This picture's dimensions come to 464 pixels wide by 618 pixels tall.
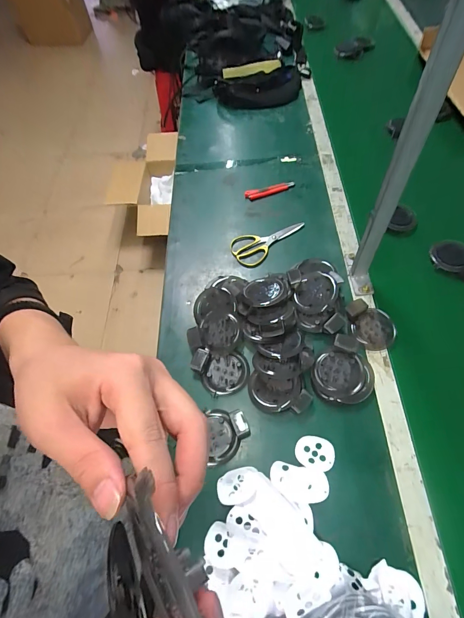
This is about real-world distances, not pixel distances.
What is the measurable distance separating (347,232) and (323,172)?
0.731 feet

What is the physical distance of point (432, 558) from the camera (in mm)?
403

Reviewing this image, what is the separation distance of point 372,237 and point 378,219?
0.159 feet

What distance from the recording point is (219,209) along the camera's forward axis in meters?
0.823

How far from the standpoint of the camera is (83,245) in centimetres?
190.3

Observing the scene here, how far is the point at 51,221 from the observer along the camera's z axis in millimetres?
2044

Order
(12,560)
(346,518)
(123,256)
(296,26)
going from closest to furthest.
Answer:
(12,560)
(346,518)
(296,26)
(123,256)

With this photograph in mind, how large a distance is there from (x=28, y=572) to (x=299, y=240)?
27.36 inches

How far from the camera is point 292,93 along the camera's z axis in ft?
3.434

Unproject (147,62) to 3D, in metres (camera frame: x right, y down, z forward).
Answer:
(-0.431, -1.282, 1.771)

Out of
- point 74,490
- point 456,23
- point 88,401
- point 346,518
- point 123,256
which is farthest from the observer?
point 123,256

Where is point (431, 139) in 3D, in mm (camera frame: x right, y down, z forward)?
(636, -535, 1002)

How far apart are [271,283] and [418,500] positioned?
0.444 m

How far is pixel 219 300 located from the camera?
63.9cm

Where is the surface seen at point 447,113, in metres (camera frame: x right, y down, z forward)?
(0.646, -0.580, 0.944)

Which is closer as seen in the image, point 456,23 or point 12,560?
point 12,560

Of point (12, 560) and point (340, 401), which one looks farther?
point (340, 401)

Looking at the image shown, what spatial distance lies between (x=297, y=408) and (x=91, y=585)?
361mm

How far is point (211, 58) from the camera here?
3.612 ft

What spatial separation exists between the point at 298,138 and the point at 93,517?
1.067m

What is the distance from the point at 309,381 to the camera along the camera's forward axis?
53.9 centimetres

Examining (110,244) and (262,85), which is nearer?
(262,85)

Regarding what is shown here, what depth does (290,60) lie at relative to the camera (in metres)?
1.160
